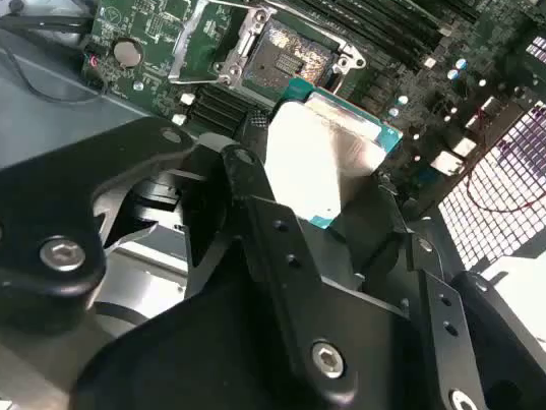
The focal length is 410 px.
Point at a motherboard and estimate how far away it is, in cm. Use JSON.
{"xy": [403, 26], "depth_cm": 29.3}
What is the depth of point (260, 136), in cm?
13.3
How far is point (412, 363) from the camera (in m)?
0.08
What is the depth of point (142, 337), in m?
0.06
